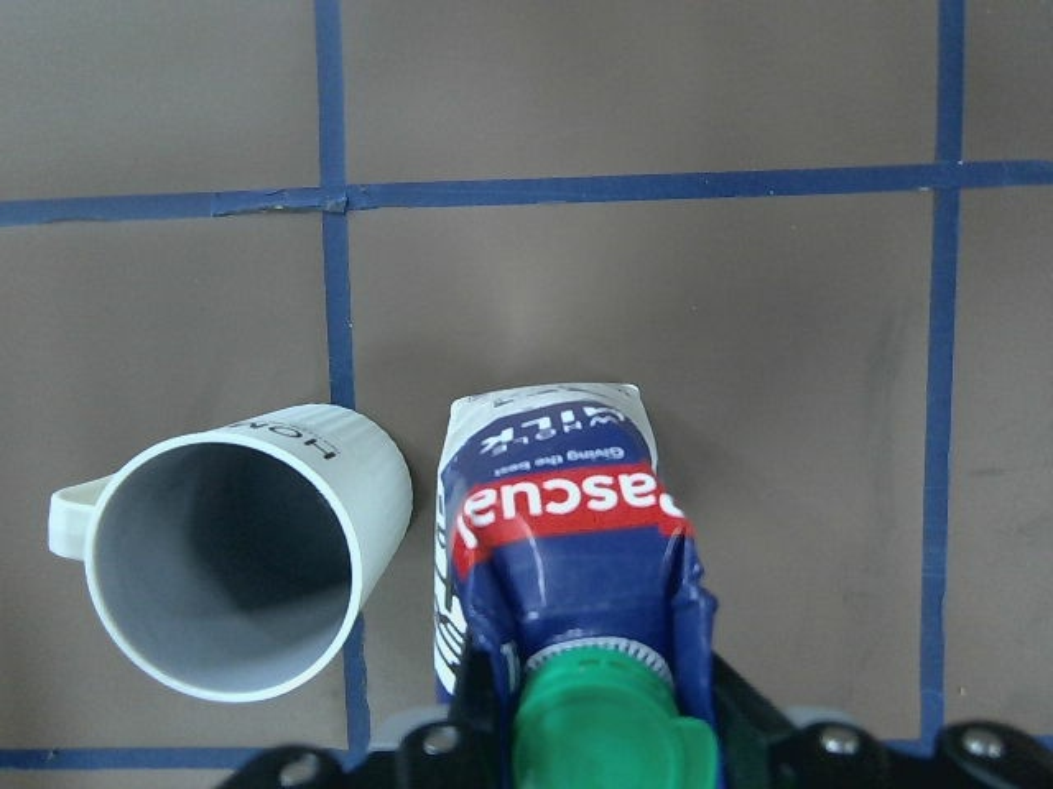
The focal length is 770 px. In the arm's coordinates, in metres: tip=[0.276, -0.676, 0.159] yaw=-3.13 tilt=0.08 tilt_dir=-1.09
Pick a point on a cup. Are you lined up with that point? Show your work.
Cup: at (236, 549)
Where the gripper would land: (586, 669)
Offset right in the image ≈ -0.135 m
Offset up in the image ≈ -0.007 m (measured in the arm's xy plane; from this camera angle, the point appears above the landing spot)
Image right, in the arm's axes = (cos(yaw), sin(yaw)) = (cos(-3.13), sin(-3.13)) = (-1.000, -0.012)
Image up, in the arm's axes = (-sin(yaw), cos(yaw)) = (0.012, -1.000)
Move = offset right · image right + offset up · image up = -0.135 · (-1.000, -0.012) + (-0.007) · (0.012, -1.000) = (0.135, 0.009) m
New position = tip + move = (0.276, -0.676) + (0.135, 0.009) = (0.411, -0.667) m
Length of the move = √(0.135² + 0.009²) = 0.135 m
Lined up (within 0.02 m)? 0.135 ≥ 0.02, so no
